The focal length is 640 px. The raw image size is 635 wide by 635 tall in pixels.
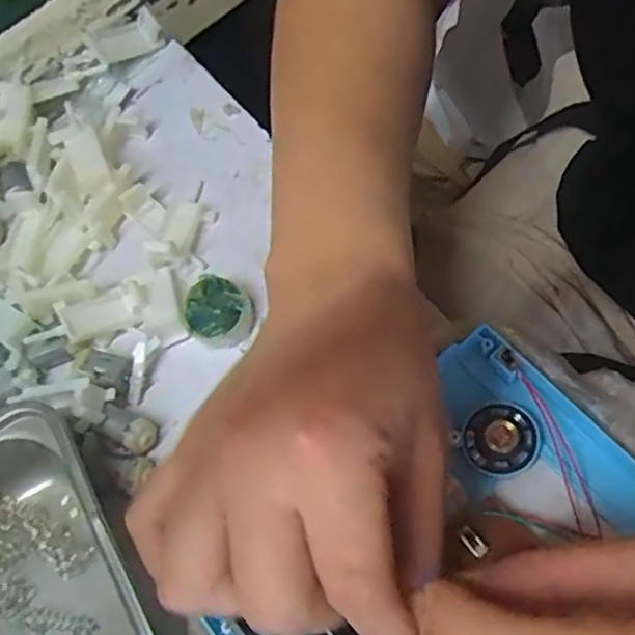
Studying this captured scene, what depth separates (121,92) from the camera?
406mm

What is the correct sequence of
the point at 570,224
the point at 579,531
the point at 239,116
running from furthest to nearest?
the point at 239,116 > the point at 570,224 > the point at 579,531

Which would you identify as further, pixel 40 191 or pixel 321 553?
pixel 40 191

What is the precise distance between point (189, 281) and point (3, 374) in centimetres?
10.2

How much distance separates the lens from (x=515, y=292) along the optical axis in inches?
14.14

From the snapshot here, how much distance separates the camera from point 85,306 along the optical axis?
0.333 m

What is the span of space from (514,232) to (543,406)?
155 millimetres

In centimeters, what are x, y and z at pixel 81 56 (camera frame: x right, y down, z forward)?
(-14.0, -15.4, 41.0)

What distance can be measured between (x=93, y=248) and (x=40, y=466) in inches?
4.78

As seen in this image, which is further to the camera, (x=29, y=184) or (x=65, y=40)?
(x=65, y=40)

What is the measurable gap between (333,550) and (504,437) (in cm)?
10.4

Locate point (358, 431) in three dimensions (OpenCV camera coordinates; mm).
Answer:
(11, 30, 170)

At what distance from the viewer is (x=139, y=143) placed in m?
0.393

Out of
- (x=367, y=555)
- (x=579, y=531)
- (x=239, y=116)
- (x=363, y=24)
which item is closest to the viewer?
(x=367, y=555)

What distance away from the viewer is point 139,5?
0.422 m

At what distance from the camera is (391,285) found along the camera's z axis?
0.217 meters

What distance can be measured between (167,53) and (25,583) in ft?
1.018

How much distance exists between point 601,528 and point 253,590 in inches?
5.46

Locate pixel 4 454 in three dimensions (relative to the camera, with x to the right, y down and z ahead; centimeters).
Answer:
(-14.5, 6.4, 30.5)

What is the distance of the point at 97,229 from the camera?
358 mm

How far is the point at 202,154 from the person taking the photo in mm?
384

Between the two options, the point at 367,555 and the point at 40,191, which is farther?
the point at 40,191

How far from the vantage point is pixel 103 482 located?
11.82 inches
